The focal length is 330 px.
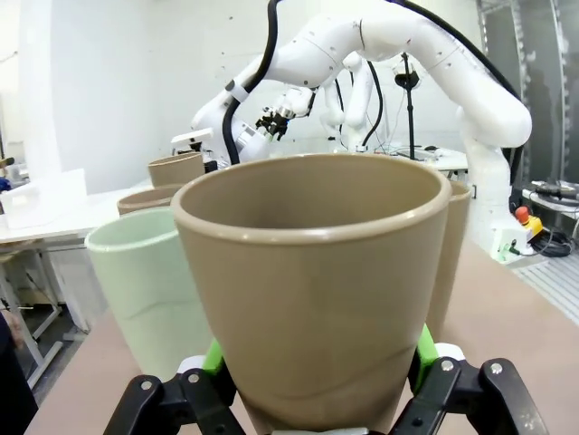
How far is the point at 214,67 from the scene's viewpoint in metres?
3.155

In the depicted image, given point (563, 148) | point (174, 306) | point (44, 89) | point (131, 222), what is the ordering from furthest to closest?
1. point (563, 148)
2. point (44, 89)
3. point (131, 222)
4. point (174, 306)

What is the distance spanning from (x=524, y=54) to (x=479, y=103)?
144.14 inches

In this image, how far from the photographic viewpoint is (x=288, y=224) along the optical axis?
13.1 centimetres

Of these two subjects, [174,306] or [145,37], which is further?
[145,37]

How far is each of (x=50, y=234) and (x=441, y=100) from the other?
371.7 cm

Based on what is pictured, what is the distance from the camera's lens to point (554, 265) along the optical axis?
65.6cm

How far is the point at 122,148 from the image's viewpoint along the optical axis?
2239 millimetres

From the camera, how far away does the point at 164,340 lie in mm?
218

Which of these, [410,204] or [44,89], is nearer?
[410,204]

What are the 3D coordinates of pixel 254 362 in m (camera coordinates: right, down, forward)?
(-0.009, 0.036, 0.080)

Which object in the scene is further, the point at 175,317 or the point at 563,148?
the point at 563,148

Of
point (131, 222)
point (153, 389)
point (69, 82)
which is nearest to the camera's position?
point (153, 389)

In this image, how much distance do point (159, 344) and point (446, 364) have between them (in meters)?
0.200

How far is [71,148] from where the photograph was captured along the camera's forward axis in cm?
154.3

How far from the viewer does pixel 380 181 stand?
11.4cm

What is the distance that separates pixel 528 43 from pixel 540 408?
4.153 meters

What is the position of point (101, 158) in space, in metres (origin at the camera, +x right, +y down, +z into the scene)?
(-1.259, -0.435, 1.911)

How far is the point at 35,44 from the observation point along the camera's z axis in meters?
1.202

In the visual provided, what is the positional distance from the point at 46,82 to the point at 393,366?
6.453 ft

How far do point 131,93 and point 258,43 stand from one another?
1488 mm

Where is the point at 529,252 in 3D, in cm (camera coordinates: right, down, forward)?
(63.6, 7.7, 70.7)

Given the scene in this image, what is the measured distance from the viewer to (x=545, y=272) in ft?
2.080
